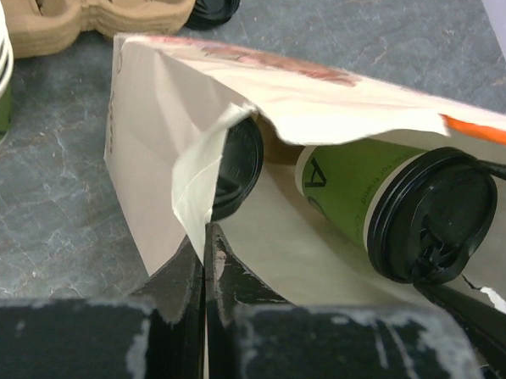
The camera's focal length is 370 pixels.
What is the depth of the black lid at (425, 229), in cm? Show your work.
Real size ~ 8.3 cm
Opposite edges: (395, 280), (470, 156)
Size in pixels = sqrt((470 - 395)**2 + (280 - 156)**2) = 145 px
Distance = focal length * real size / size in pixels = 370 * 8.3 / 145 = 21.2 cm
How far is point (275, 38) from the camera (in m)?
0.47
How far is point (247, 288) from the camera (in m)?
0.08
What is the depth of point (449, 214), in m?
0.21
